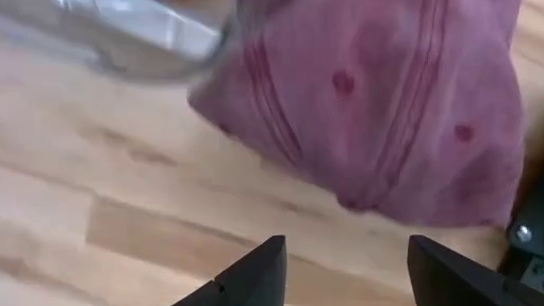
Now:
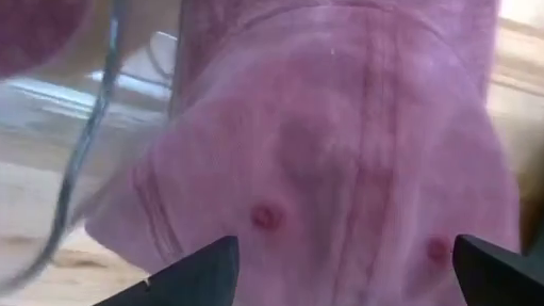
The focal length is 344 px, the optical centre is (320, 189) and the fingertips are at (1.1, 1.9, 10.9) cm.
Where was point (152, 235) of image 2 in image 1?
[254, 93]
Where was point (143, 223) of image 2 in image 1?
[247, 85]
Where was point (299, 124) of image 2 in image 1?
[375, 22]
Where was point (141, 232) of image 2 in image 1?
[244, 92]
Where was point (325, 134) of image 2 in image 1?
[393, 29]
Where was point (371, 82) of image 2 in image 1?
[427, 3]
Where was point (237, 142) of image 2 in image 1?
[330, 28]
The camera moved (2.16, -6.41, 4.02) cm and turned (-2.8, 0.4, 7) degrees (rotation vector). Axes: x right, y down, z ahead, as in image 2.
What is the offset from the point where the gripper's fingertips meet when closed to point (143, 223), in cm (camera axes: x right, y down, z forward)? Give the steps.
Match in image 1: (247, 85)
Lens distortion: small
With the camera's turn undone = (247, 85) rotated by (2.8, -0.4, -7) degrees = (230, 76)
Disparity in y = 76 − 223 = -147 px
Pixels from centre = 76 − 189 = -113 px
Depth = (focal length × move down − pixels from centre × move ahead) ÷ disparity = (344 × (-6.41) − (-113) × 4.02) ÷ (-147) = (-2205.04 − (-454.26)) ÷ (-147) = -1750.78 ÷ (-147) = 11.9 cm
Right of the camera = (x − centre x) × depth ÷ focal length = (143 − 320) × 11.9 ÷ 344 = -6.1 cm
Down from the camera = (y − centre y) × depth ÷ focal length = (223 − 189) × 11.9 ÷ 344 = 1.2 cm
From the fingertips = (right, down, depth) − fingertips = (-6.1, 1.2, 11.9) − (1.1, 1.9, 10.9) = (-7.2, -0.7, 1.0) cm
Between the fingers? no
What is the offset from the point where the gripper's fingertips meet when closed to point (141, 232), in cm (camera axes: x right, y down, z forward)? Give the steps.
Match in image 1: (244, 92)
Lens distortion: small
With the camera's turn undone = (244, 92) rotated by (2.8, -0.4, -7) degrees = (228, 84)
Disparity in y = 84 − 232 = -148 px
Pixels from centre = 84 − 189 = -105 px
Depth = (focal length × move down − pixels from centre × move ahead) ÷ disparity = (344 × (-6.41) − (-105) × 4.02) ÷ (-148) = (-2205.04 − (-422.1)) ÷ (-148) = -1782.94 ÷ (-148) = 12.0 cm
Right of the camera = (x − centre x) × depth ÷ focal length = (141 − 320) × 12.0 ÷ 344 = -6.2 cm
Down from the camera = (y − centre y) × depth ÷ focal length = (232 − 189) × 12.0 ÷ 344 = 1.5 cm
From the fingertips = (right, down, depth) − fingertips = (-6.2, 1.5, 12.0) − (1.1, 1.9, 10.9) = (-7.3, -0.4, 1.1) cm
Between the fingers? no
